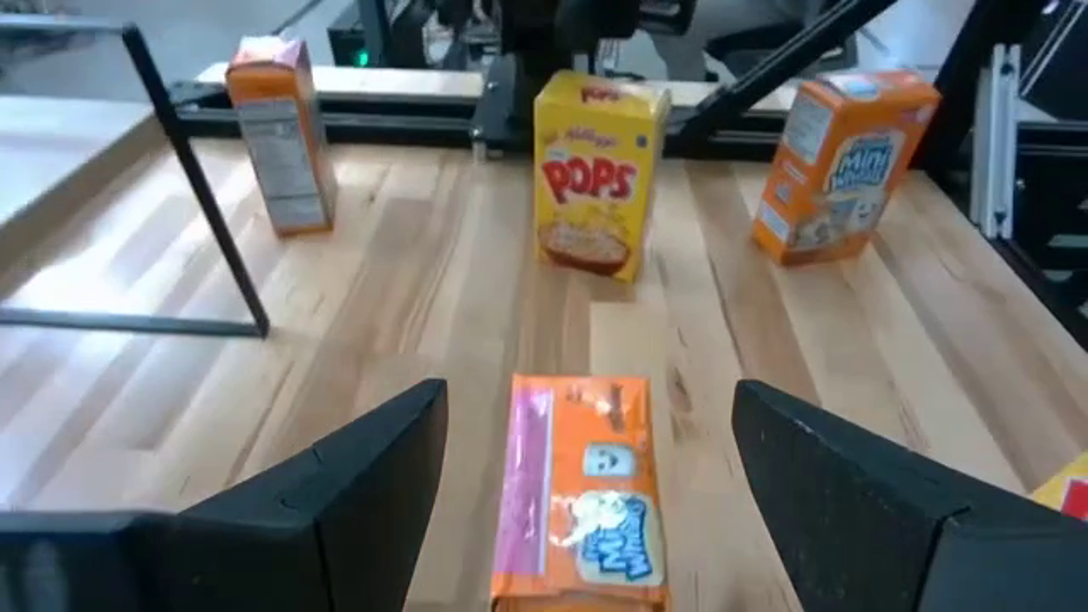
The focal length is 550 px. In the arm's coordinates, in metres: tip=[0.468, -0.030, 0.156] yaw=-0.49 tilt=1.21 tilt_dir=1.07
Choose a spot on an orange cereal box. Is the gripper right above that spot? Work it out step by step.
Orange cereal box: pixel (580, 543)
Spot straight below the gripper: (587, 511)
Gap right in the picture: about -0.002 m
Gap up in the picture: about -0.008 m
Picture right, in the arm's axes = (cos(yaw), sin(yaw)) = (cos(-0.49), sin(-0.49)) = (0.882, -0.471)
Picture up, in the arm's axes = (-sin(yaw), cos(yaw)) = (0.471, 0.882)
Move = gap right * picture right + gap up * picture up = -0.002 * (0.882, -0.471) + (-0.008) * (0.471, 0.882) = (-0.006, -0.006) m
New position = tip + move = (0.468, -0.030) + (-0.006, -0.006) = (0.462, -0.036) m
Length of the move = sqrt((-0.006)^2 + (-0.006)^2) = 0.008 m
Lined up (within 0.02 m)? 0.008 < 0.02, so yes
